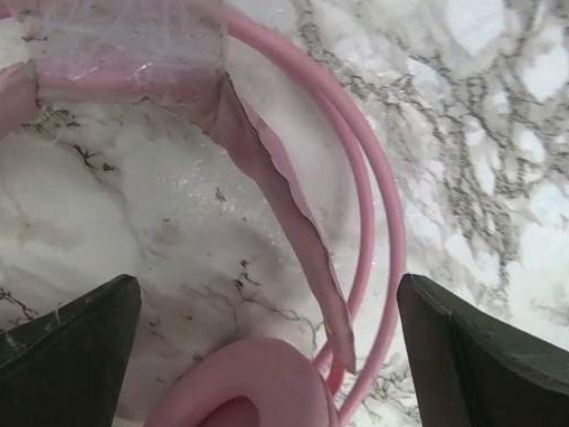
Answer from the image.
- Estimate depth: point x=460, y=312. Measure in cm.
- roughly 10.9cm
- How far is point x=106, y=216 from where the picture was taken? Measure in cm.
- roughly 18.0cm
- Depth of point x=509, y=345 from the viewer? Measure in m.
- roughly 0.088m
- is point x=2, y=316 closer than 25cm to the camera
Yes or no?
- yes
